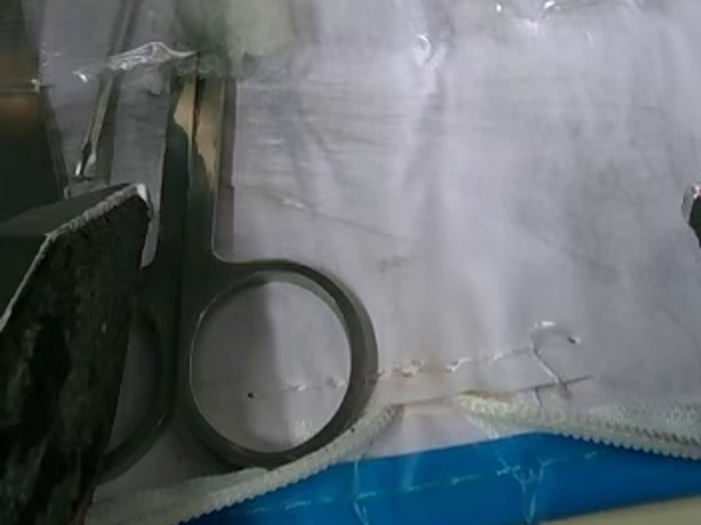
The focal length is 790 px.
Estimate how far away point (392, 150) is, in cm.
11.1
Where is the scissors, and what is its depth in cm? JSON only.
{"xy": [190, 280], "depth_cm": 9.9}
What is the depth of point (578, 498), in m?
0.084
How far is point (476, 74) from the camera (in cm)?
12.0
